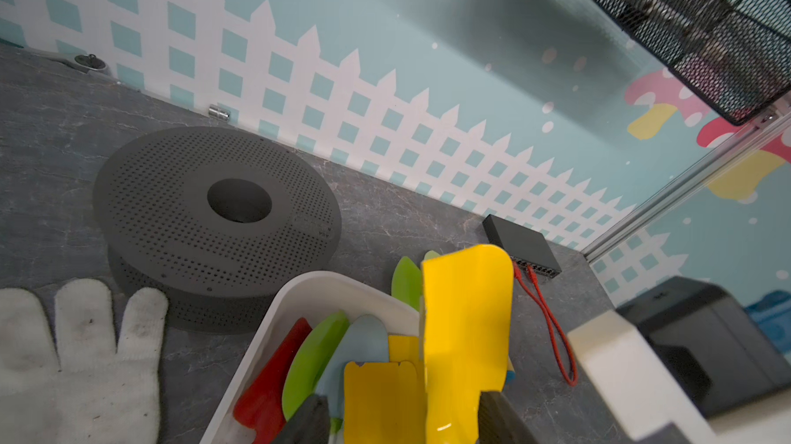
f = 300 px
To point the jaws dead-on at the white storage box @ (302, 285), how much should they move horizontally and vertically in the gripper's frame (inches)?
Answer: Left by 3.3 in, down by 2.3 in.
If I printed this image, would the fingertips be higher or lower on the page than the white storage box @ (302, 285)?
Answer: Lower.
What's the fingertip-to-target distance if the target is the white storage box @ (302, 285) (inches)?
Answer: About 7.2 in.
